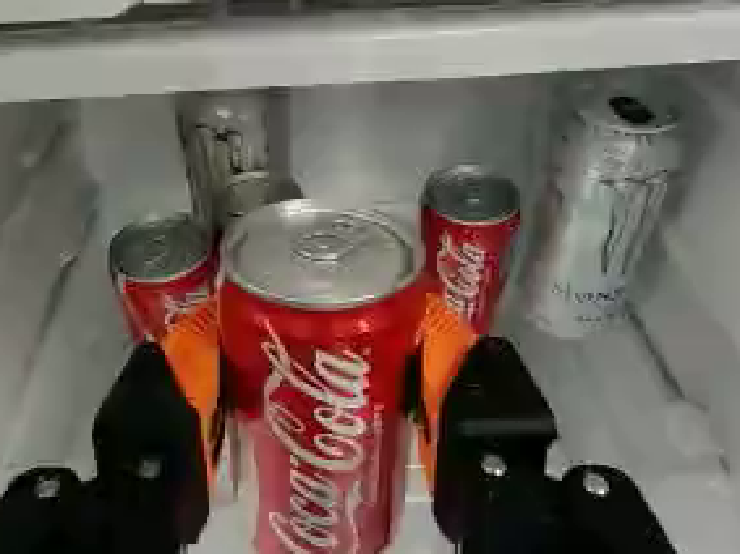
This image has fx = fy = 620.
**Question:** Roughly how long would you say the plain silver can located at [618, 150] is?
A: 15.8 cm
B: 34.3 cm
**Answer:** A

